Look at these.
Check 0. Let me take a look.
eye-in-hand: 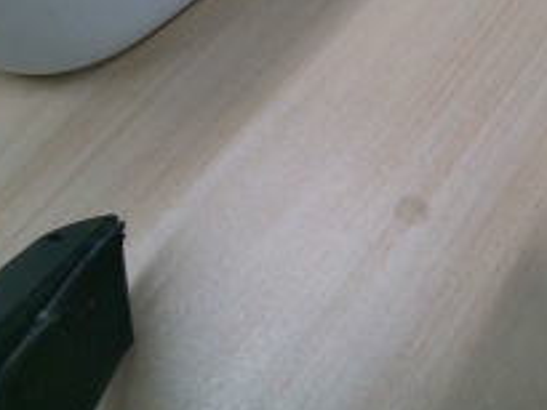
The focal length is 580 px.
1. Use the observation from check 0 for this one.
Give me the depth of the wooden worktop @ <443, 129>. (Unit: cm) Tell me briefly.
It's roughly 12.0 centimeters from the lens.
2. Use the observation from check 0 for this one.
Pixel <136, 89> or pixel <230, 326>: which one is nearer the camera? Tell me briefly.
Should be pixel <230, 326>.
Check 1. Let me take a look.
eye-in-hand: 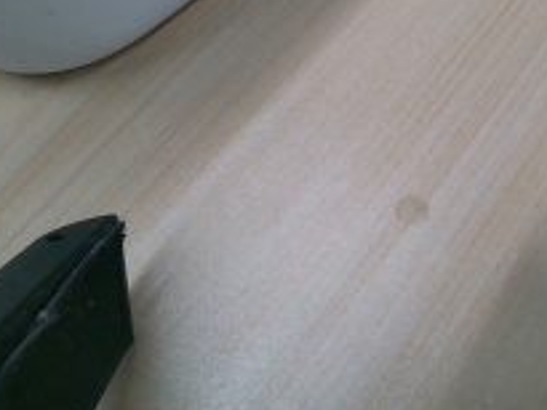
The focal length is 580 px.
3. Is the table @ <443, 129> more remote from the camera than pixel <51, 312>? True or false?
True.
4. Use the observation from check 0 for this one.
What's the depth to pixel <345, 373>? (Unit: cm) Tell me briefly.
9.8 centimeters or so.
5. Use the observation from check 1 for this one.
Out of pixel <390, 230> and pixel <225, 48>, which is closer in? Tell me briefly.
Pretty sure it's pixel <390, 230>.
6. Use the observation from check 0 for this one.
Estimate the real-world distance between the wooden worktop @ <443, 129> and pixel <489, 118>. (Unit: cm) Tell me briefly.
Close to 1.1 centimeters.
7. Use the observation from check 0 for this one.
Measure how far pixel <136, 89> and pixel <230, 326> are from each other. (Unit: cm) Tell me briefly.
They're about 5.8 centimeters apart.
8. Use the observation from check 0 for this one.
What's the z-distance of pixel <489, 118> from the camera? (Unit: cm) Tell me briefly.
Roughly 12.1 centimeters from the viewpoint.
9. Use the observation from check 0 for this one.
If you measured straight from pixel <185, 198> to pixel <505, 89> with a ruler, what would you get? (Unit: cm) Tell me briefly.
It comes to 7.3 centimeters.
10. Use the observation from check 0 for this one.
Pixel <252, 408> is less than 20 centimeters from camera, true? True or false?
True.
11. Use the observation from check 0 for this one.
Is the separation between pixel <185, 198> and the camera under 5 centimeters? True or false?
False.
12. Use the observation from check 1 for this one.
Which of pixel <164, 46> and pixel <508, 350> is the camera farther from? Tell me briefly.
Pixel <164, 46> is deeper.
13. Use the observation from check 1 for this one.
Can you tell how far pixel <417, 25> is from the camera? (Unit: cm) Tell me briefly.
Roughly 13.5 centimeters.
